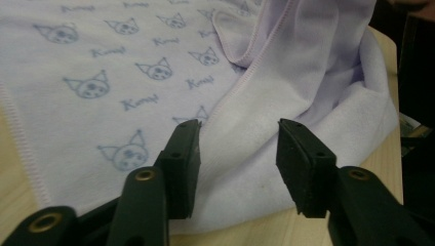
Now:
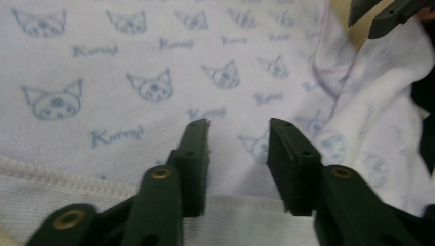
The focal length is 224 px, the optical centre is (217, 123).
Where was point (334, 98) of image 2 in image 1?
hidden
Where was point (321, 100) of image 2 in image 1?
hidden
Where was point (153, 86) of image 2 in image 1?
moved
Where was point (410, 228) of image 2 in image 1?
on the gripper
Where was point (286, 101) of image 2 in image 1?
hidden
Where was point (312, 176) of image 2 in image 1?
on the gripper
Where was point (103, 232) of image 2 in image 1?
on the gripper
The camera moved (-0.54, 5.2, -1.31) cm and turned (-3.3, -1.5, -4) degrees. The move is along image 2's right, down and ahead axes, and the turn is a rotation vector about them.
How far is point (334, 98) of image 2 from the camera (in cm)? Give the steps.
Same point in image 1: hidden, so can't triangulate
Depth by eye ≈ 22.8 cm
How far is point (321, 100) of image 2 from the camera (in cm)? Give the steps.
Same point in image 1: hidden, so can't triangulate
Depth by eye ≈ 21.1 cm
